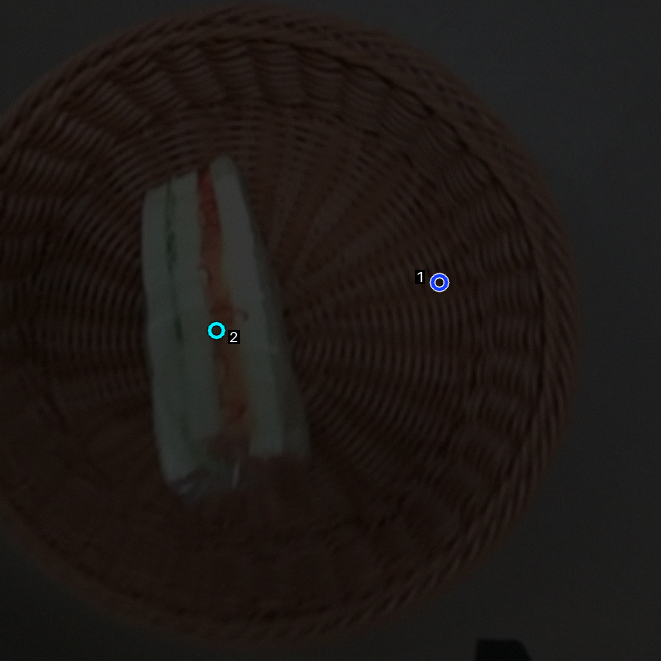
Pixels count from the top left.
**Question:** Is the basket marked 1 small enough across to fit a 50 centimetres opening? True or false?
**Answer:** true

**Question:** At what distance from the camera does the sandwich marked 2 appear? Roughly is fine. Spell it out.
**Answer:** thirty-eight centimetres

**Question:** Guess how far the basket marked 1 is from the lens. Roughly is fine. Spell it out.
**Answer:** forty-five centimetres

